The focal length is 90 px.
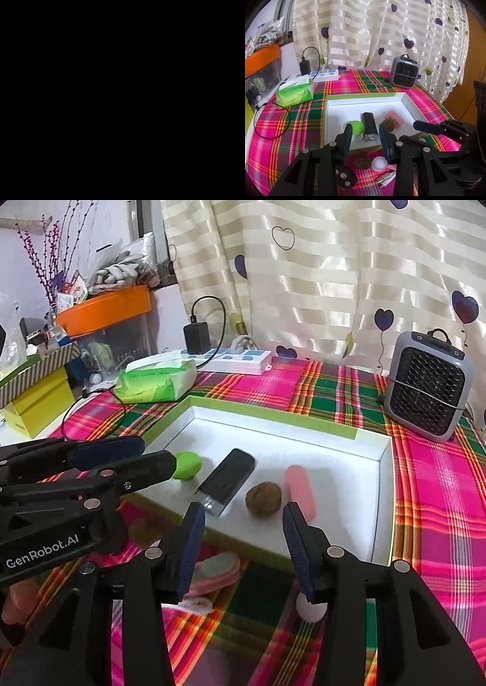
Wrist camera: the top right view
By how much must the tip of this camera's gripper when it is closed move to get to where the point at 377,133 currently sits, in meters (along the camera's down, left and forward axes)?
(0.028, -0.024, 0.049)

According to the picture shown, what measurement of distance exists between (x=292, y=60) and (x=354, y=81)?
37.2 cm

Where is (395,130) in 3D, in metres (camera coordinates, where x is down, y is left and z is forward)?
(0.069, -0.074, 0.209)

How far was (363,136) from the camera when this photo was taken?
0.187 meters

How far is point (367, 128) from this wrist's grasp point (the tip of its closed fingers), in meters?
0.057

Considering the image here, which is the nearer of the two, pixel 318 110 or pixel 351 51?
pixel 318 110

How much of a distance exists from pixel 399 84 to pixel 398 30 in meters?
0.319

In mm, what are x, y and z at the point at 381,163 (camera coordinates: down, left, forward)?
(104, -28, 132)

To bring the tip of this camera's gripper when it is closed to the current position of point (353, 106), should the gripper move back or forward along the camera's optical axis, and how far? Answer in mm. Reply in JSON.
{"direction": "forward", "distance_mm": 126}

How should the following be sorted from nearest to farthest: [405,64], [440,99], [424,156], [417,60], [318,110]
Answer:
1. [424,156]
2. [318,110]
3. [405,64]
4. [417,60]
5. [440,99]

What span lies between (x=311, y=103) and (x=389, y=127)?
22.5cm

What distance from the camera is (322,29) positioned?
0.295 metres

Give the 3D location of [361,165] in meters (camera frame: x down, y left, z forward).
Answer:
(0.102, 0.006, 0.125)

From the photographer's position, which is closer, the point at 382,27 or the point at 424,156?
the point at 424,156

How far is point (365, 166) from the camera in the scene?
12.6cm

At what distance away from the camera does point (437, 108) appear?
304mm

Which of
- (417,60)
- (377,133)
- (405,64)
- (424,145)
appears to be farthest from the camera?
(417,60)

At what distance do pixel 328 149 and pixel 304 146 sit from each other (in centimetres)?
13.2

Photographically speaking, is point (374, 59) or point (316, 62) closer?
point (316, 62)

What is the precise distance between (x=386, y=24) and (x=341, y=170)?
0.544 metres

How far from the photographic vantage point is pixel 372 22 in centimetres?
33.1

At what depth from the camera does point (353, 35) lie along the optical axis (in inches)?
13.73

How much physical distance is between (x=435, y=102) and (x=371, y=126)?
34.8 cm

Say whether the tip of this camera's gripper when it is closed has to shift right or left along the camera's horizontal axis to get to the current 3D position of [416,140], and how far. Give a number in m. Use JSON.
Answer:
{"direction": "right", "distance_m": 0.069}

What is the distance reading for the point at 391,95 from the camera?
11.01 inches

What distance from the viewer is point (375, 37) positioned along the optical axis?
1.217 ft

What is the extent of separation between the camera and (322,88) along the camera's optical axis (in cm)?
31.7
